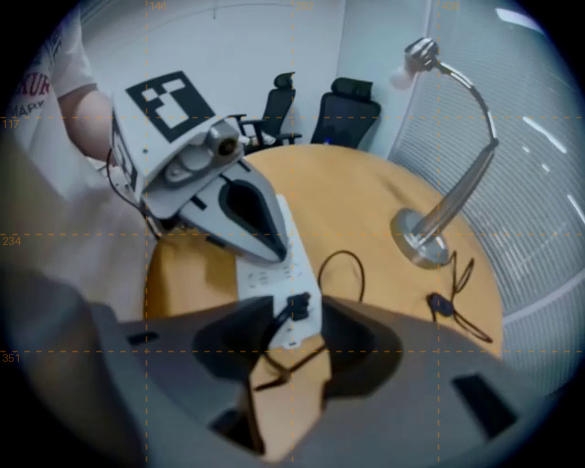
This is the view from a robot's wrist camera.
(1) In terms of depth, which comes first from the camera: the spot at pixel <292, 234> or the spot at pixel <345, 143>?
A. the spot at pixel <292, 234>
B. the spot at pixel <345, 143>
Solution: A
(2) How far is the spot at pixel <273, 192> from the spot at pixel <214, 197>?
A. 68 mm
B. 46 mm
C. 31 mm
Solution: A
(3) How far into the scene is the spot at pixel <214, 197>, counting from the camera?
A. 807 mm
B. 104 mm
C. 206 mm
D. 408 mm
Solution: B
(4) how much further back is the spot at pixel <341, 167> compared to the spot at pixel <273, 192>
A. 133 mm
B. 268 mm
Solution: B
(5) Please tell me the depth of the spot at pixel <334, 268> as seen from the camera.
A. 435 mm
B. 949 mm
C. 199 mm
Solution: C
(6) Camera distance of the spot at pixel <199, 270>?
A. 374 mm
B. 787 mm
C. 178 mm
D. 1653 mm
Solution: C
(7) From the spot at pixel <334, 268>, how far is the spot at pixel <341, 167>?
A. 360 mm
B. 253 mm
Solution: A
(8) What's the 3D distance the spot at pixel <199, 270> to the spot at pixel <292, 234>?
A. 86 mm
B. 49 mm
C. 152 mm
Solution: C
